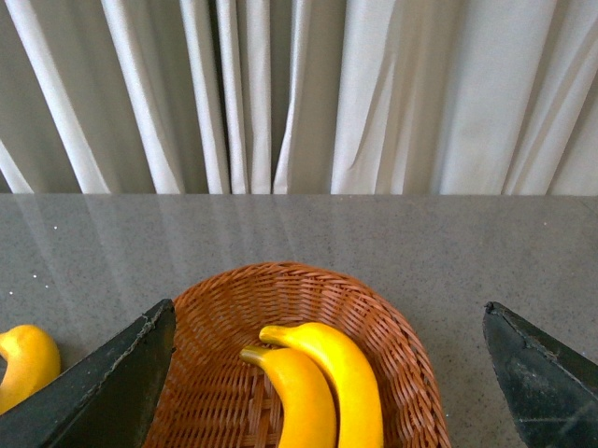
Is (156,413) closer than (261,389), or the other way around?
(156,413)

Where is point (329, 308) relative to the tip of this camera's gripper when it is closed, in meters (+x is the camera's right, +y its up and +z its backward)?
(0.022, -0.057, -0.266)

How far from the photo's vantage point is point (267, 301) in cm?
37.5

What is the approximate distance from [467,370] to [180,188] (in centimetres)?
51.3

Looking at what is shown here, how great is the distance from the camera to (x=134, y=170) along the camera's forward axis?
66.2cm

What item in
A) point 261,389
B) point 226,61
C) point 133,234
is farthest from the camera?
point 133,234

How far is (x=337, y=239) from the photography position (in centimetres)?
52.9

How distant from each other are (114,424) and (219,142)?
21.75 inches

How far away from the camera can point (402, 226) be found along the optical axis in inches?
21.85

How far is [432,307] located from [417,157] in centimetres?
28.5

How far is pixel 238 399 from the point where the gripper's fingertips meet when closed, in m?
0.252

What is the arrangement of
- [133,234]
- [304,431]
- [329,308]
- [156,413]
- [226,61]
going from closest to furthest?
[304,431]
[156,413]
[329,308]
[226,61]
[133,234]

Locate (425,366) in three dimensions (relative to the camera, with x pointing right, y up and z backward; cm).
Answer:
(9.5, -10.4, -27.8)

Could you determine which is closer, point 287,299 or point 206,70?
point 287,299

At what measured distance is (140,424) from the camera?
8.2cm

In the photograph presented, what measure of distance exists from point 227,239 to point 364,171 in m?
0.248

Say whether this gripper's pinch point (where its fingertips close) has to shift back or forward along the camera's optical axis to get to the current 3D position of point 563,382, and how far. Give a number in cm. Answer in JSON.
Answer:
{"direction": "back", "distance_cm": 2.7}

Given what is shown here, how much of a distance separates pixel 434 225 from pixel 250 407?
380mm

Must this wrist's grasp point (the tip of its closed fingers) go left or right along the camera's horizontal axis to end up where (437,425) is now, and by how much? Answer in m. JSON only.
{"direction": "right", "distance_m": 0.083}

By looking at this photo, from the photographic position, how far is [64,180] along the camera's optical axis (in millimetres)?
670

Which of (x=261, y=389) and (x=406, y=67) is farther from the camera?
(x=406, y=67)

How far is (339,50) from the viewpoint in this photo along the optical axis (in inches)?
20.44

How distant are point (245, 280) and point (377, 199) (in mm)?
334

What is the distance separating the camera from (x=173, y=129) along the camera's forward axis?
603 mm

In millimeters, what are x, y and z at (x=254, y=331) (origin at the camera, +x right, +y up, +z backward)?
(-44, -103, -369)

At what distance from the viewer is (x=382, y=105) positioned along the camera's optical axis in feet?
1.744

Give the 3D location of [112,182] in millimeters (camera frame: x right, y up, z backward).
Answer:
(-327, 80, -649)
